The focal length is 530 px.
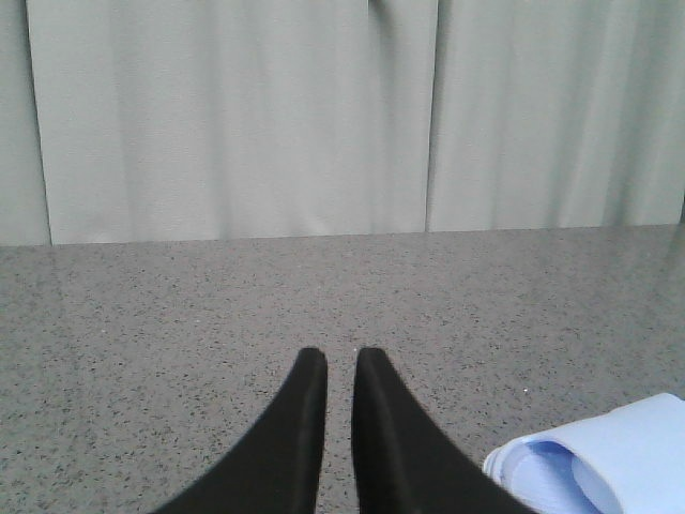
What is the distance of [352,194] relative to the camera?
643 millimetres

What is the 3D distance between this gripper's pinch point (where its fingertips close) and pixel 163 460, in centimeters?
23.3

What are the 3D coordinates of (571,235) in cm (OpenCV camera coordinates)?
(29.7, -0.1, 69.2)

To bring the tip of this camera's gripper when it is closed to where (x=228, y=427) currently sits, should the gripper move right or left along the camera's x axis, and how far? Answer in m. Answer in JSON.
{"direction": "left", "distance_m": 0.071}

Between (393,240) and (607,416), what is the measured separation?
381 mm

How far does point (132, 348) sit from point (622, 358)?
1.260 feet

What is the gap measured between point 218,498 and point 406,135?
1.946ft

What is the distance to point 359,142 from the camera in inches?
24.51

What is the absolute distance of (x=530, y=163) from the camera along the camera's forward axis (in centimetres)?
70.5

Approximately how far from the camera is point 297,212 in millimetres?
638

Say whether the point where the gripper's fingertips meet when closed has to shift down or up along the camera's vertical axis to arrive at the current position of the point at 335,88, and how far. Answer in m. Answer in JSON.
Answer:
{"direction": "up", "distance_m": 0.198}

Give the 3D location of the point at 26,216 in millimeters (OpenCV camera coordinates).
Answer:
(-335, -20, 562)

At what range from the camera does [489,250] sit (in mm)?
629

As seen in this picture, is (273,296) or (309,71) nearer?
(273,296)

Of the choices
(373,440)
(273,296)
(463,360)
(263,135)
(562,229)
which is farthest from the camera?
(562,229)

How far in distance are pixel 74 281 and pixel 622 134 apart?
68.8 centimetres

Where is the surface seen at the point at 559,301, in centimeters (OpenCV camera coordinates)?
(20.8, 6.3, 51.2)

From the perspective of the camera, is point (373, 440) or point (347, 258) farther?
point (347, 258)

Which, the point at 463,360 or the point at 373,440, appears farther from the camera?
the point at 463,360

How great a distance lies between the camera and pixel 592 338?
45.1 centimetres

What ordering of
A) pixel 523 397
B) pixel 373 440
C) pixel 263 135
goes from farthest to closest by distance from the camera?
pixel 263 135, pixel 523 397, pixel 373 440

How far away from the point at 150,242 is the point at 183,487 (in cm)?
36.3

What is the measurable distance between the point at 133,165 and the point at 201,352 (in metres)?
0.261

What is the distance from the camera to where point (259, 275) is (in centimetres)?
53.0

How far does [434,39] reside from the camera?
0.596 meters

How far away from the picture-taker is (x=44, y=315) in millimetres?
441

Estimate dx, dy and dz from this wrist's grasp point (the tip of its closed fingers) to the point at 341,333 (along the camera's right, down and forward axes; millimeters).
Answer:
(-1, 48, 322)
